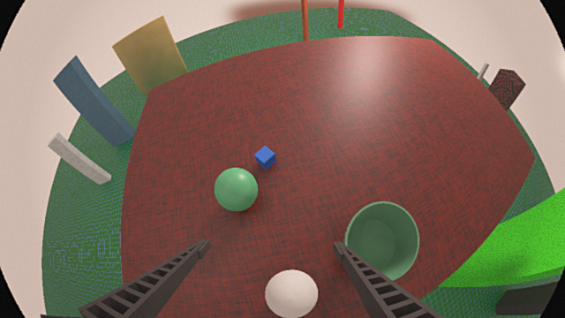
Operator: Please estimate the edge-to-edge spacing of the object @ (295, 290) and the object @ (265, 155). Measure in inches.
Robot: 6.7 inches
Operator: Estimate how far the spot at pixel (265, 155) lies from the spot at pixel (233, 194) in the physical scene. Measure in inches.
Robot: 3.7 inches
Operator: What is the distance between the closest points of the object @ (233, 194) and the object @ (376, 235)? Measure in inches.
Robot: 5.4 inches
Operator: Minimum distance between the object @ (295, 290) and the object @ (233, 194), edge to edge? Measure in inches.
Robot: 4.1 inches
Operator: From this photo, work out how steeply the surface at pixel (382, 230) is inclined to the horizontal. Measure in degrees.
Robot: 0 deg
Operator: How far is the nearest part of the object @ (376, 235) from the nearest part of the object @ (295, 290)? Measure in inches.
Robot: 1.9 inches
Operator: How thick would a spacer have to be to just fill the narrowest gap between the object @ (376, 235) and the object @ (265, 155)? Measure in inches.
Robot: 6.4 inches
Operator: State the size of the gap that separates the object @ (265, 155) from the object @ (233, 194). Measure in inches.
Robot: 1.2 inches
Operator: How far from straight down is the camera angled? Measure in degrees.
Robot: 31 deg
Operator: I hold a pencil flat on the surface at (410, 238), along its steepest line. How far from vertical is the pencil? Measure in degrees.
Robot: 8 deg
